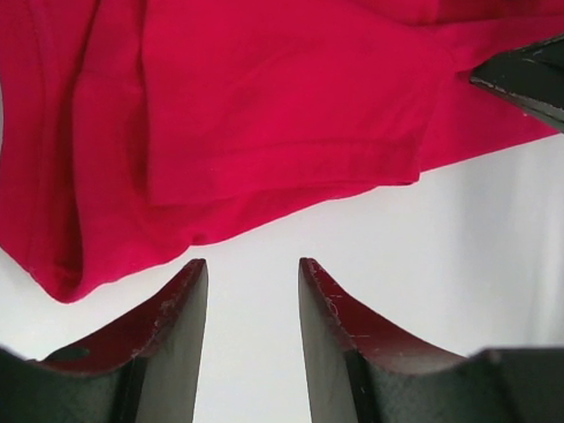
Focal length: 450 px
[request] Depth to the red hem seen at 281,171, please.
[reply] ~22.3 cm.
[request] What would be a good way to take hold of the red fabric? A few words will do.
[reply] Pinch an edge gently
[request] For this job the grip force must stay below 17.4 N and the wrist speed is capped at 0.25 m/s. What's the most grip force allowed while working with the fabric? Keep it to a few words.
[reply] Below 17.4 N
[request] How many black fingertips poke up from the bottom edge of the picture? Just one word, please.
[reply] Two
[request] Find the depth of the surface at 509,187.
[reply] ~36.8 cm.
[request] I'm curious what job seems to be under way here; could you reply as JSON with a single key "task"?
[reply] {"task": "folding or arranging a red cloth"}
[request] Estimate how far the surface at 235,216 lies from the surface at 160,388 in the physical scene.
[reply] ~14.6 cm.
